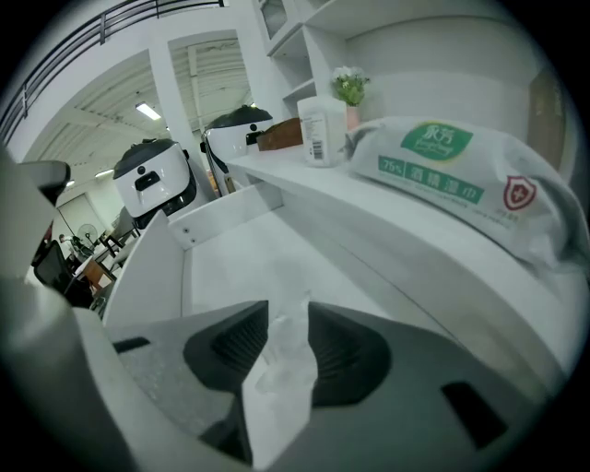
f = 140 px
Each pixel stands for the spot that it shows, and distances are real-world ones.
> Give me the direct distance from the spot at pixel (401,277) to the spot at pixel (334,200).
5.3 inches
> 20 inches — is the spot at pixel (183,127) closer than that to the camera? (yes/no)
no
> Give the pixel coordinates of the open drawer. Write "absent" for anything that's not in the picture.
(244,264)
